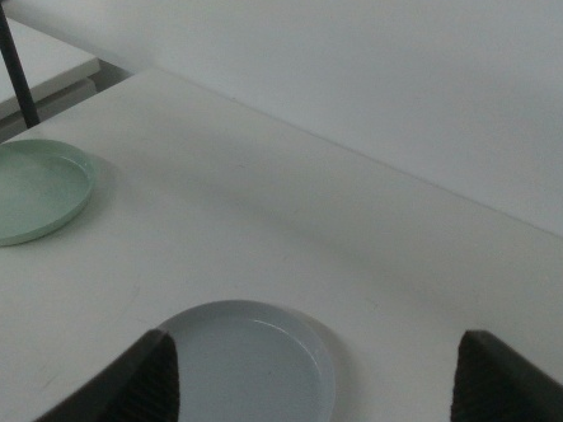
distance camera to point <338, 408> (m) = 0.496
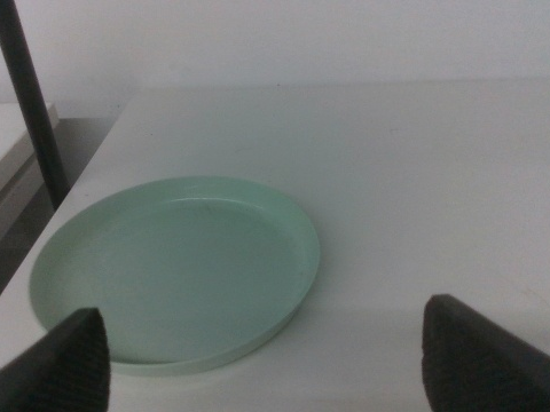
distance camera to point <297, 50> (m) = 0.592
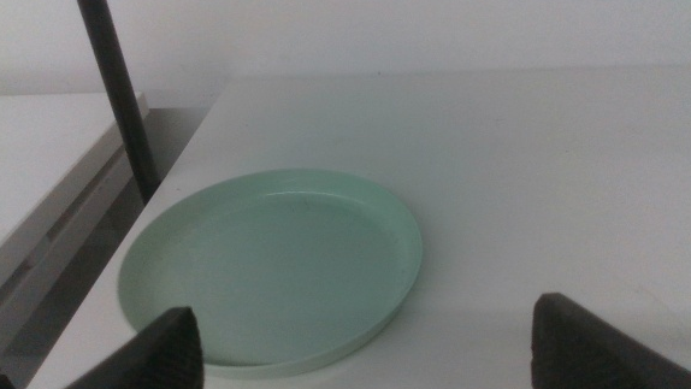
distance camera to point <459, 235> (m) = 0.371
